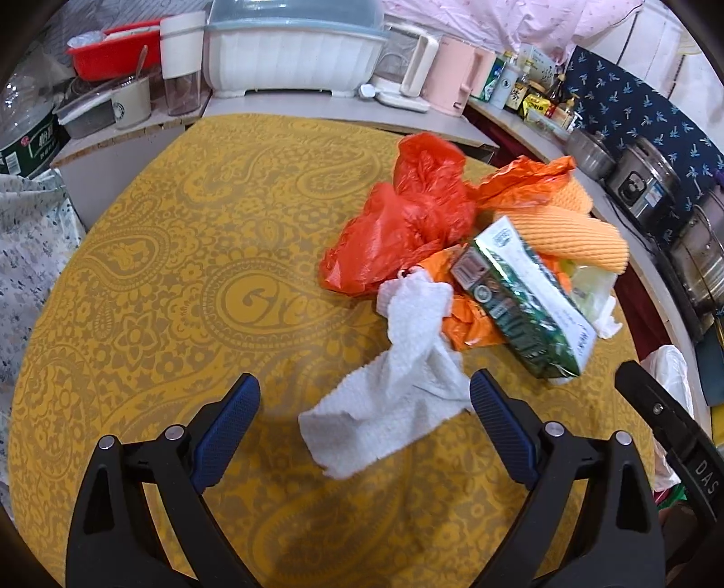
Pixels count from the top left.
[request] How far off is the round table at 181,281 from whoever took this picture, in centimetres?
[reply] Roughly 17.0 centimetres
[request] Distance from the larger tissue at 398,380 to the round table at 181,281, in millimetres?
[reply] Roughly 161 millimetres
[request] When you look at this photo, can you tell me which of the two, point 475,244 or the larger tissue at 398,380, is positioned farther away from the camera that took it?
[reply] Point 475,244
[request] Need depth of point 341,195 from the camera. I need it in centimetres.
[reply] Roughly 25.9 centimetres
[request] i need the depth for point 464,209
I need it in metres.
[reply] Roughly 0.212 metres
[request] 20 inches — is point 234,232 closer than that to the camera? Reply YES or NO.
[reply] YES
